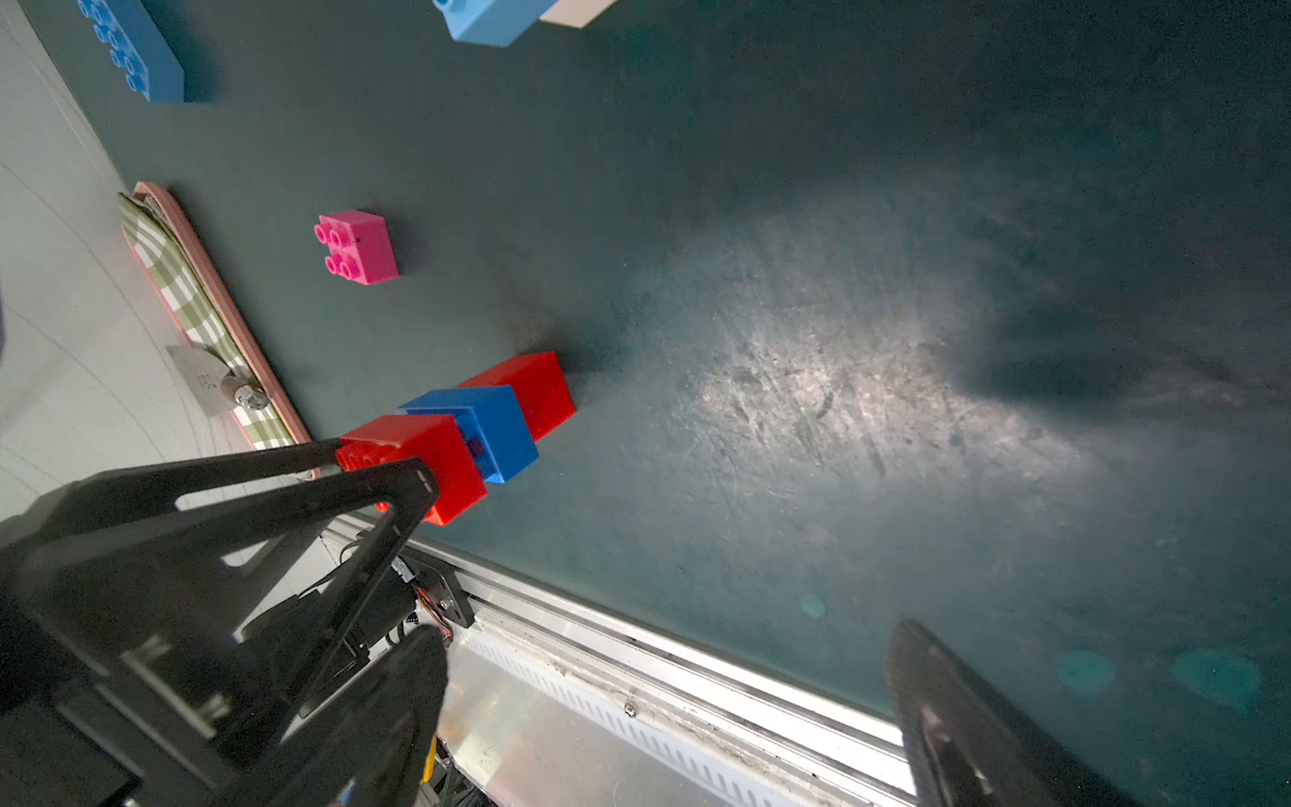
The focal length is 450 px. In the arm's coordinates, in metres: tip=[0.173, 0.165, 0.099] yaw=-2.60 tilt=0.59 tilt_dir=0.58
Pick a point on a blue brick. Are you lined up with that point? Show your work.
Blue brick: pixel (486, 413)
Going straight down, the gripper lands at: (800, 440)
Gap right in the image ≈ -0.106 m
Gap up in the image ≈ 0.003 m
Image right, in the arm's axes = (cos(yaw), sin(yaw)) = (cos(-2.60), sin(-2.60)) = (-0.857, -0.516)
Image up, in the arm's axes = (-sin(yaw), cos(yaw)) = (0.516, -0.857)
Move = gap right * image right + gap up * image up = -0.106 * (-0.857, -0.516) + 0.003 * (0.516, -0.857) = (0.092, 0.052) m
New position = tip + move = (0.173, 0.165) + (0.092, 0.052) = (0.265, 0.217) m
Length of the move = sqrt(0.092^2 + 0.052^2) = 0.106 m
Lined up (within 0.02 m)? 0.106 >= 0.02, so no
